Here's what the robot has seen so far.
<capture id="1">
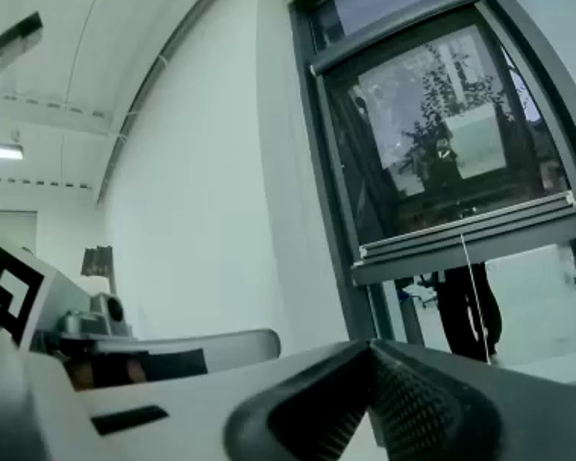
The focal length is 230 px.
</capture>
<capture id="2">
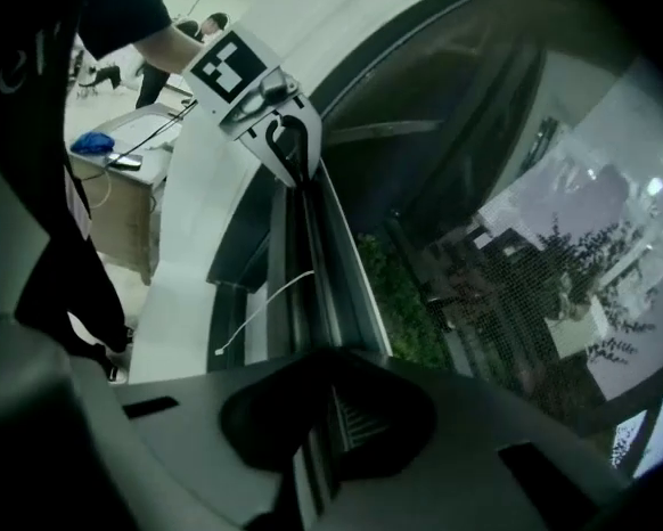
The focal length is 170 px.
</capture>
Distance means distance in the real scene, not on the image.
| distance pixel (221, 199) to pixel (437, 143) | 0.631 m |
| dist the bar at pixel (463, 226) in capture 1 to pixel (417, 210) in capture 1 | 0.144 m |
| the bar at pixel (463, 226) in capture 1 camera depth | 0.489 m |
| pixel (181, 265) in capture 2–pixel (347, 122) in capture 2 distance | 0.831 m |
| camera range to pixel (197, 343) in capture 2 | 0.559 m |
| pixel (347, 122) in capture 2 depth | 0.298 m |
